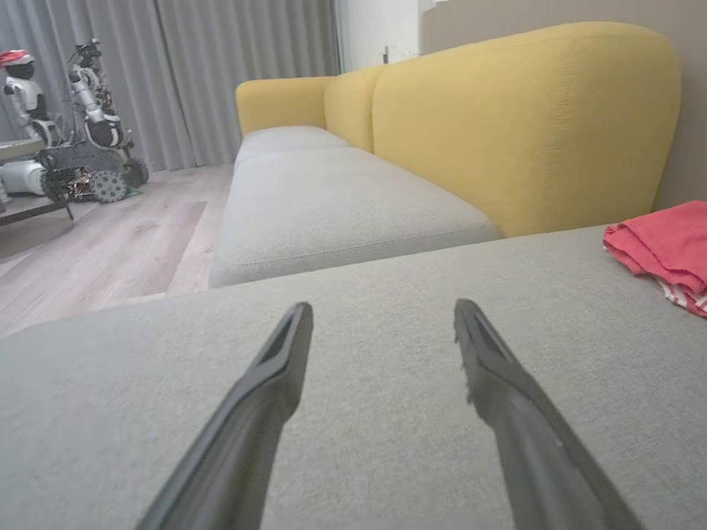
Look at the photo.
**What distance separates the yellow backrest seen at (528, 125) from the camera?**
65.6 centimeters

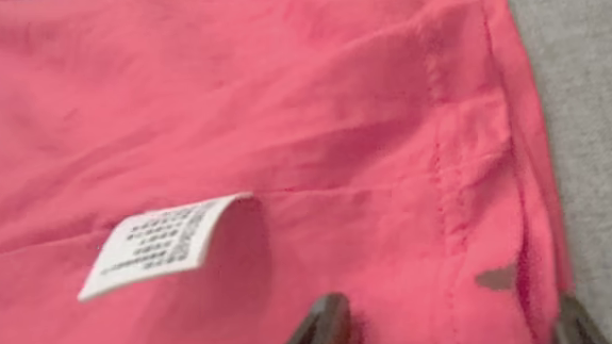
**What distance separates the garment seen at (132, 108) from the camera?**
18.4 centimeters

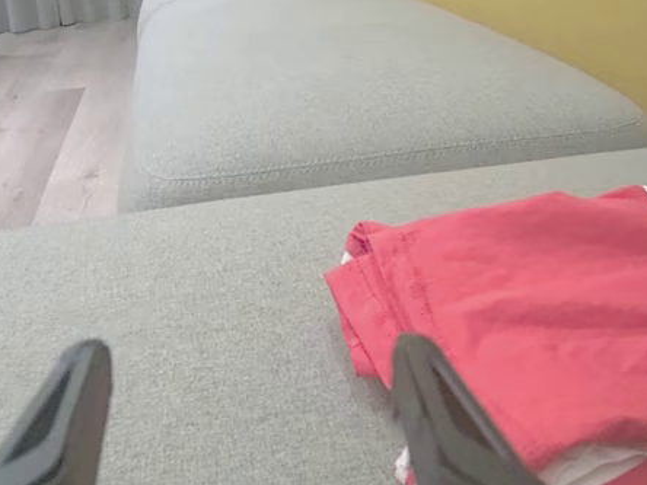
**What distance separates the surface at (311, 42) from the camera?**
101.6 centimeters

